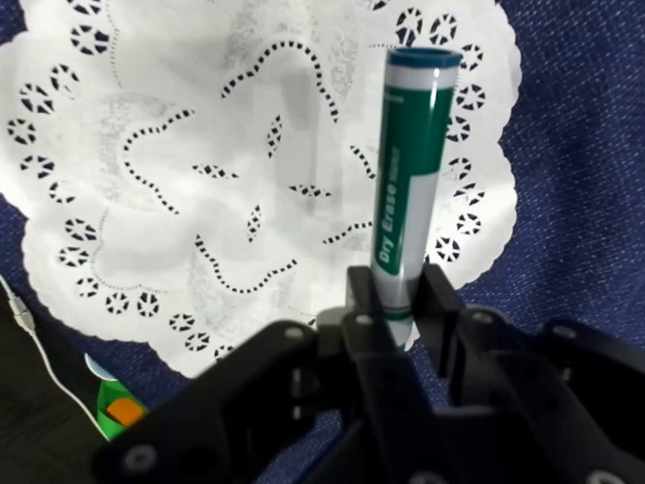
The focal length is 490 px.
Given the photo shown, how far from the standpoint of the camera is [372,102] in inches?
8.88

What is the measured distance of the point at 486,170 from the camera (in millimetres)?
247

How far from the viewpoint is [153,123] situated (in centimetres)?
21.6

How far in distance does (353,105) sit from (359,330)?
0.432 ft

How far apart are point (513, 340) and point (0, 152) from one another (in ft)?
0.709

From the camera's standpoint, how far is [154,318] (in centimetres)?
25.6

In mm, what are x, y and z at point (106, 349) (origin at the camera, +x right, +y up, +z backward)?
(-116, -58, -260)

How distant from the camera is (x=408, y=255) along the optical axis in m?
0.150

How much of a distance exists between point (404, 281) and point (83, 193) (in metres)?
0.156

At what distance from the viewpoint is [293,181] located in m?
0.236

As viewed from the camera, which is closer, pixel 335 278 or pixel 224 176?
pixel 224 176

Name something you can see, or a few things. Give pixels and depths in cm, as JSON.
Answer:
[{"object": "green marker", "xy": [415, 175], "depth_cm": 13.5}]

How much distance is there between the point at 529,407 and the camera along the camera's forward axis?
89 mm

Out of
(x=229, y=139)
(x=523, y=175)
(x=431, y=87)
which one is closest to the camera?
(x=431, y=87)

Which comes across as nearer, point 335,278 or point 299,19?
point 299,19

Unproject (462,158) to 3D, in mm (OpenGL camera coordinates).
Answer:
(68, 41, -243)

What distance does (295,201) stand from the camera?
0.240 metres

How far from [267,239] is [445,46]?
0.121 m
